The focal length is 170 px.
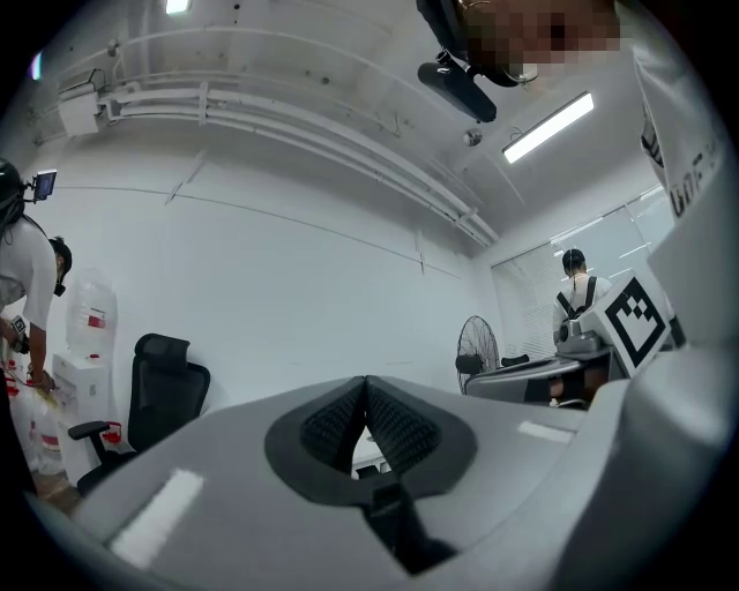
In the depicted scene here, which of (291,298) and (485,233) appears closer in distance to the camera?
(291,298)

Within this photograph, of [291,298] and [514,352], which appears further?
[514,352]

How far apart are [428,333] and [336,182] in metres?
1.863

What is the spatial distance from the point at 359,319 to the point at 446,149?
265.8cm

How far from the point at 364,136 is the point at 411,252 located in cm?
125.3

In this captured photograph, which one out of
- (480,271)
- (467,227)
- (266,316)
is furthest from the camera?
(480,271)

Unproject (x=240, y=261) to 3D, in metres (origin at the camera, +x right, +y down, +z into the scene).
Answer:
(-0.845, -0.200, 1.001)

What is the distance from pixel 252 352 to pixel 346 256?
100.4cm

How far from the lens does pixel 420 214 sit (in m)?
2.345

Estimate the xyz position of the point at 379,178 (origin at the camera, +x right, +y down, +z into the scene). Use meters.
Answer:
(0.113, -1.093, 1.502)

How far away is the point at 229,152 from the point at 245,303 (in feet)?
5.044

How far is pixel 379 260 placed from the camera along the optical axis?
162.6 centimetres

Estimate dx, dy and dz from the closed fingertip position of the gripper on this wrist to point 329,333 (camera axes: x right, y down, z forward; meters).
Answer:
(-0.274, 0.239, 1.072)

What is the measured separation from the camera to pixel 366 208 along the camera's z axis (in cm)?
178.9

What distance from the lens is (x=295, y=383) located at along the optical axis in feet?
3.167

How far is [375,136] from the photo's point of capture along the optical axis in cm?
174.3

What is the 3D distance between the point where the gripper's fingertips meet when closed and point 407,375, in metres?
1.486

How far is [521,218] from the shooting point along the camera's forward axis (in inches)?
81.26

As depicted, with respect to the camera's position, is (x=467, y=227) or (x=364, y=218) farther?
(x=467, y=227)

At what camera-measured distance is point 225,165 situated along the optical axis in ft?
3.573

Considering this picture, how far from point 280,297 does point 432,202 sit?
5.954ft

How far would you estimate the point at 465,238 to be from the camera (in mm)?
2860

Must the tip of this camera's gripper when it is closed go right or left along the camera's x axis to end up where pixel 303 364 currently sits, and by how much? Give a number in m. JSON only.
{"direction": "left", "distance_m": 0.422}

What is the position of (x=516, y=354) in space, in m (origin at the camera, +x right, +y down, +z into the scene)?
(2.056, 0.881, 1.885)

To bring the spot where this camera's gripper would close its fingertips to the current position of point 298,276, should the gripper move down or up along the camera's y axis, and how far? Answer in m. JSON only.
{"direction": "up", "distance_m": 0.160}

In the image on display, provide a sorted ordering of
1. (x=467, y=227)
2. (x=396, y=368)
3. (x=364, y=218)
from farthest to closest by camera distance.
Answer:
(x=467, y=227)
(x=364, y=218)
(x=396, y=368)

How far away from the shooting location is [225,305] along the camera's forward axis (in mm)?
887
